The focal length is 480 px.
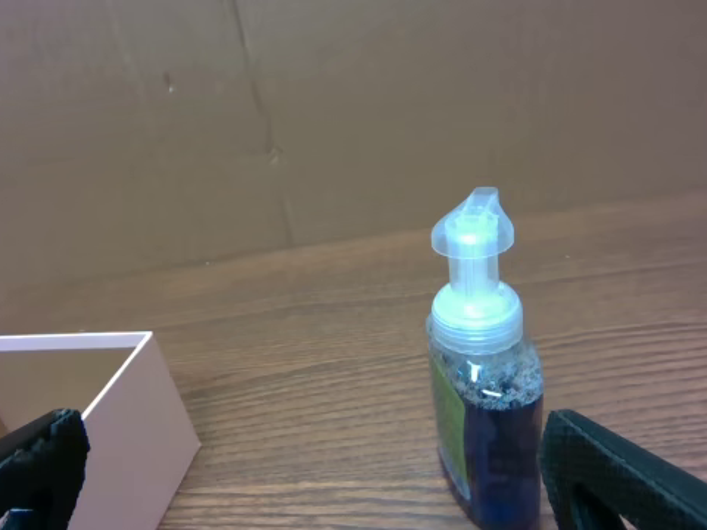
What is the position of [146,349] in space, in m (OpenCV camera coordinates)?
(-0.129, 0.053, 0.286)

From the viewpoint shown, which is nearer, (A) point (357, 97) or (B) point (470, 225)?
(B) point (470, 225)

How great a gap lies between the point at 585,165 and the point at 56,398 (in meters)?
0.60

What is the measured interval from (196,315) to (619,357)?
1.308ft

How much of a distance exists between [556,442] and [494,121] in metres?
0.53

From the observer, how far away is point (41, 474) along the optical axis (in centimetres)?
7.6

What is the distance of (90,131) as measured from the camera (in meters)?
0.56

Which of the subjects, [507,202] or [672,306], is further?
[507,202]

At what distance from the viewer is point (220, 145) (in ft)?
1.87

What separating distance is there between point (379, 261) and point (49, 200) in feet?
1.46

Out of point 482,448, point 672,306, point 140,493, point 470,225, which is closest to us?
point 470,225

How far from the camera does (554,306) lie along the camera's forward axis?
1.430ft

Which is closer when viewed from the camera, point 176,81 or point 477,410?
point 477,410

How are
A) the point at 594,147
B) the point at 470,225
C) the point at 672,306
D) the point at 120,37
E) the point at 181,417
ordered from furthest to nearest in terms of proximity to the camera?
the point at 594,147 → the point at 120,37 → the point at 672,306 → the point at 181,417 → the point at 470,225

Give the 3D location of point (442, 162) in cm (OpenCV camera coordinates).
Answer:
(10.5, -12.3, 58.6)

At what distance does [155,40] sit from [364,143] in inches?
10.46

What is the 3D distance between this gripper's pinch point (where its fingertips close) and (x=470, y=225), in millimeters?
139

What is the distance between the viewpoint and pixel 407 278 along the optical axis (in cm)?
51.8

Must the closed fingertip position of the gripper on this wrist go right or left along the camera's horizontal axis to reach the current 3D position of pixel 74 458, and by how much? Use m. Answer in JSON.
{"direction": "left", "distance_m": 0.045}

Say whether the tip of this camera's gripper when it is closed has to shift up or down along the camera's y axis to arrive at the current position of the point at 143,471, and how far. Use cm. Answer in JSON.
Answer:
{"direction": "down", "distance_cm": 8.9}

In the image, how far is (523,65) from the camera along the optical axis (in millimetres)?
539

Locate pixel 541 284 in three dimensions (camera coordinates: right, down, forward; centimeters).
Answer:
(17.6, 1.9, 47.0)

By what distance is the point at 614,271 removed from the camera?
18.46 inches

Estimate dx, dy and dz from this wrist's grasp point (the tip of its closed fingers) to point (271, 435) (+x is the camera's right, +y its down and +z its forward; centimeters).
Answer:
(-5.1, 9.0, 25.2)

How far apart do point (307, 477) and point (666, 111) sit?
551mm

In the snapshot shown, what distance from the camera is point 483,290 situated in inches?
8.58

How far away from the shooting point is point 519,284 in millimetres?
476
